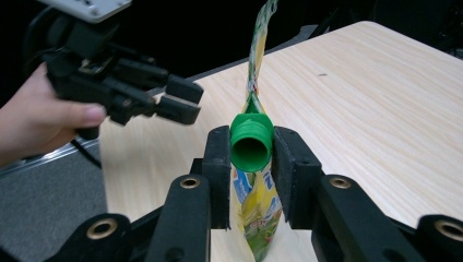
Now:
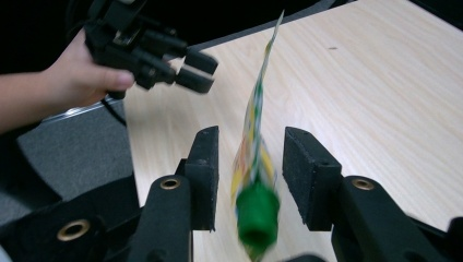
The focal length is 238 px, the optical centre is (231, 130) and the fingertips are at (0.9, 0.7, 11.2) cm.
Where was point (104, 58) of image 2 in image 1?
[68, 90]
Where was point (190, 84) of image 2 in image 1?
[173, 115]
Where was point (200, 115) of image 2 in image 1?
[186, 150]
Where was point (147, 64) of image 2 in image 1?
[121, 94]
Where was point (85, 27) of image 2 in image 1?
[46, 58]
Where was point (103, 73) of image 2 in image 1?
[67, 108]
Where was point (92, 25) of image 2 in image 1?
[53, 54]
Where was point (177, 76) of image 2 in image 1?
[157, 106]
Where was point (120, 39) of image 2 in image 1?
[88, 68]
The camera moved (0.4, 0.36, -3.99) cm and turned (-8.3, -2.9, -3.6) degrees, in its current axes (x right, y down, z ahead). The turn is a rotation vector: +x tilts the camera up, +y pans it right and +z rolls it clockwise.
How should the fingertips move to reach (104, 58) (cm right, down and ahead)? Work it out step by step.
Match in image 1: (68, 90)
Lens distortion: small
With the camera's turn undone = (68, 90) rotated by (8.3, 2.9, 3.6) degrees = (83, 45)
Parallax in x = 83 - 104 = -21 px
Pixels from centre = 83 - 231 = -148 px
Depth = (focal length * move right - pixels from centre * move ahead) / parallax = (238 * 0.4 - (-148) * (-3.99)) / (-21) = (95.2 - 590.52) / (-21) = -495.32 / (-21) = 23.6 cm
Right of the camera = (x - centre x) * depth / focal length = (104 - 231) * 23.6 / 238 = -12.6 cm
Down from the camera = (y - centre y) * depth / focal length = (58 - 130) * 23.6 / 238 = -7.1 cm
From the fingertips = (right, down, depth) - fingertips = (-12.6, -7.1, 23.6) - (0.9, 0.7, 11.2) = (-13.5, -7.8, 12.4) cm
Between the fingers? no
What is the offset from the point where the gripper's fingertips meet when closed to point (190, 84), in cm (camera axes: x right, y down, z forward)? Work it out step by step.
Match in image 1: (173, 115)
Lens distortion: small
With the camera's turn undone = (173, 115) rotated by (8.3, 2.9, 3.6) degrees = (187, 77)
Parallax in y = 77 - 84 = -7 px, too small to triangulate
Estimated depth: about 26.5 cm
Right of the camera = (x - centre x) * depth / focal length = (190 - 231) * 26.5 / 238 = -4.6 cm
Down from the camera = (y - centre y) * depth / focal length = (84 - 130) * 26.5 / 238 = -5.1 cm
From the fingertips = (right, down, depth) - fingertips = (-4.6, -5.1, 26.5) - (0.9, 0.7, 11.2) = (-5.5, -5.8, 15.3) cm
Between the fingers? no
